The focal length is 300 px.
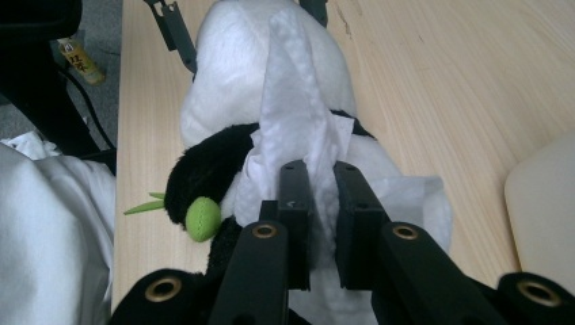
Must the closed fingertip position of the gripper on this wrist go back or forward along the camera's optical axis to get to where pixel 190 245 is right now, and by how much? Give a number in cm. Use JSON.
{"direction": "forward", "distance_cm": 13.0}

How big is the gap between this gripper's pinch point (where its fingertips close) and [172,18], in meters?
0.118

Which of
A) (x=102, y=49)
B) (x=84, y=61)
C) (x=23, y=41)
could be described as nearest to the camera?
(x=23, y=41)

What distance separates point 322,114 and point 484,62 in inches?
12.91

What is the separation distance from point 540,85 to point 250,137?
34.4 cm

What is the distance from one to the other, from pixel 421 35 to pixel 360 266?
1.164 feet

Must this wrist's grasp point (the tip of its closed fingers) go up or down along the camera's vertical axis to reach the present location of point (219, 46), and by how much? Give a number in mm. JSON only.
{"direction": "up", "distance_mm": 71}

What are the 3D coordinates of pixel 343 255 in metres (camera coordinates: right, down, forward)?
(0.015, 0.025, 0.079)

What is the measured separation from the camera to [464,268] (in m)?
0.235

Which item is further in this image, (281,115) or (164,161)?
(164,161)

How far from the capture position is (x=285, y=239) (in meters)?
0.065

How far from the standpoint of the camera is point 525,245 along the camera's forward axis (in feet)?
0.732

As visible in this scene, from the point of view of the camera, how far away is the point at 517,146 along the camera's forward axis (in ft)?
0.932

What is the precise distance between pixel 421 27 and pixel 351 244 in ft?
1.200

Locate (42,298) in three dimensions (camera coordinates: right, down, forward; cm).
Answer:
(-22.4, 12.5, 26.8)

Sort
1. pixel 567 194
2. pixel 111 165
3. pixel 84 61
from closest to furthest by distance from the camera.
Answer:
pixel 567 194, pixel 111 165, pixel 84 61

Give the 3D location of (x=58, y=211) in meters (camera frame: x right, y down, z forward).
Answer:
(-0.239, 0.052, 0.306)

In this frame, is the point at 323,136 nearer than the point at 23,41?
Yes

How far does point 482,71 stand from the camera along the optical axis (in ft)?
1.068

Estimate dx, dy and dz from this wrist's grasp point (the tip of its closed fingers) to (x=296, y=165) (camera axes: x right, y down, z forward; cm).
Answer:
(-0.6, -0.5, -1.8)

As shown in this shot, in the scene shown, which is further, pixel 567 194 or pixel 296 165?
pixel 567 194

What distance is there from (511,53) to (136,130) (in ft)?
1.381

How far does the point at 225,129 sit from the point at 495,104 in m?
0.293

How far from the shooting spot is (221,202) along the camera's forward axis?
0.141 metres

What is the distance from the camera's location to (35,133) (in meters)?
1.008

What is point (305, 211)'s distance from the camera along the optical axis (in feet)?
0.236

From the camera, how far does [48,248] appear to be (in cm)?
28.7
